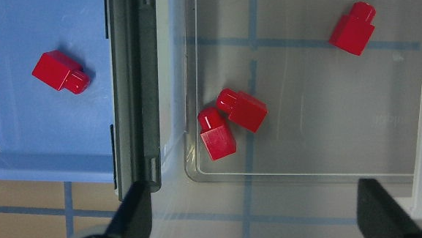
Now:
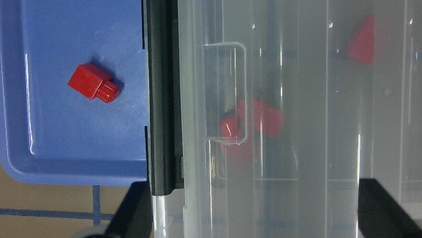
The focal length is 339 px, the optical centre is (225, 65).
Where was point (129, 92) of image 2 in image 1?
[100, 82]
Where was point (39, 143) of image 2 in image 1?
[4, 136]
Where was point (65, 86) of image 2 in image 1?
[29, 76]
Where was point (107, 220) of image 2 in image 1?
[81, 217]
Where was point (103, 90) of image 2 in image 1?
[71, 80]
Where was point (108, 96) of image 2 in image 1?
[77, 86]
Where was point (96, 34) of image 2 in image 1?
[63, 19]
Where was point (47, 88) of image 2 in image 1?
[11, 78]
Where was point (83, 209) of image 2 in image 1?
[54, 205]
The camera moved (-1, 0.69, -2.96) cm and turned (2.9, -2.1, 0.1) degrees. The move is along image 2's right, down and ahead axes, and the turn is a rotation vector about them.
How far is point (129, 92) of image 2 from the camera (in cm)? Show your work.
In image 1: (100, 82)
Lens distortion: small
With the camera's turn undone = (100, 82) rotated by (-2.9, 2.1, -0.1) degrees = (114, 99)
Parallax in x = 114 - 129 = -15 px
Pixels from centre = 114 - 225 = -111 px
Depth = (focal length · move right - pixels from centre · move ahead) / parallax = (339 · (-1) - (-111) · (-2.96)) / (-15) = (-339 - 328.56) / (-15) = -667.56 / (-15) = 44.5 cm
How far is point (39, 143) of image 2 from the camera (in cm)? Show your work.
In image 1: (4, 136)
Lens distortion: small
With the camera's turn undone = (4, 136) rotated by (-2.9, 2.1, -0.1) degrees = (19, 153)
Parallax in x = 19 - 39 = -20 px
Pixels from centre = 19 - 225 = -206 px
Depth = (focal length · move right - pixels from centre · move ahead) / parallax = (339 · (-1) - (-206) · (-2.96)) / (-20) = (-339 - 609.76) / (-20) = -948.76 / (-20) = 47.4 cm
